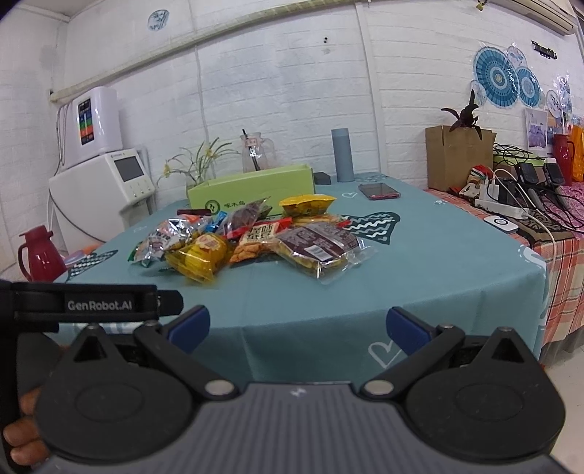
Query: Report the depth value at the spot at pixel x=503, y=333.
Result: Its depth is about 2.7 inches.
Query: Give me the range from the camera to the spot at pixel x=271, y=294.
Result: Roughly 11.4 inches from the viewpoint.
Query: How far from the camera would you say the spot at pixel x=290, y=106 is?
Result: Its depth is about 37.7 inches.
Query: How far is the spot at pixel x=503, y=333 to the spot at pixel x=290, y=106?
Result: 41.4 inches or so.
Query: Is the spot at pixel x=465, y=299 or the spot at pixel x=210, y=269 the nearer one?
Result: The spot at pixel x=465, y=299, by the look of it.
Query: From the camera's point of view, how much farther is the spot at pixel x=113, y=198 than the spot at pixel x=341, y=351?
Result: The spot at pixel x=113, y=198 is farther by 22.9 inches.
